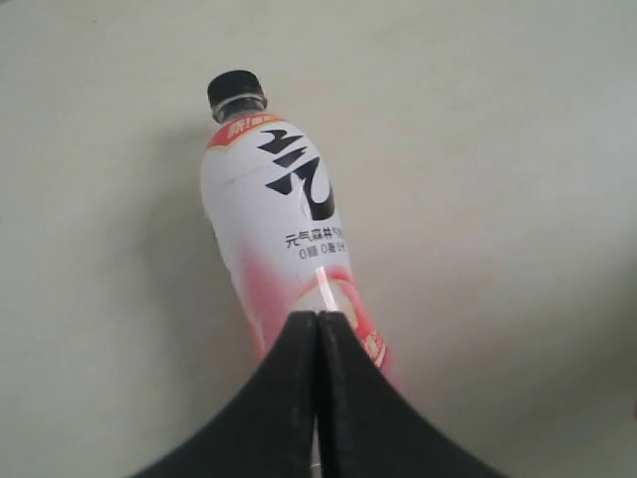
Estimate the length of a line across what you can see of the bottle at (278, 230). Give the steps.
True size ~ 5.9 cm
Endpoints: (220, 251), (337, 211)
Apparent size = sqrt((337 - 220)**2 + (251 - 211)**2) = 124 px
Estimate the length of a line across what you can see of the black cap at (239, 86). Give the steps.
True size ~ 2.9 cm
Endpoints: (207, 92), (259, 83)
Apparent size = sqrt((259 - 207)**2 + (92 - 83)**2) = 53 px
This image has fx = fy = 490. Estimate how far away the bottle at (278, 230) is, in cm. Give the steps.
Depth = focal length * true size / apparent size = 490 * 5.9 / 124 = 23.3 cm
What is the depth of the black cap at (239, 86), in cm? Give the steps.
Depth = focal length * true size / apparent size = 490 * 2.9 / 53 = 26.8 cm
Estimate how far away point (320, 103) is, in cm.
31.4
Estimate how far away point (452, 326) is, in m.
0.274
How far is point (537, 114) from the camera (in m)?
0.314
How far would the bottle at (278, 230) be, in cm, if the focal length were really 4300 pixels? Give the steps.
Depth = focal length * true size / apparent size = 4300 * 5.9 / 124 = 204.6 cm
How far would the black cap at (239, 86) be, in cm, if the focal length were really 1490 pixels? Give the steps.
Depth = focal length * true size / apparent size = 1490 * 2.9 / 53 = 81.5 cm
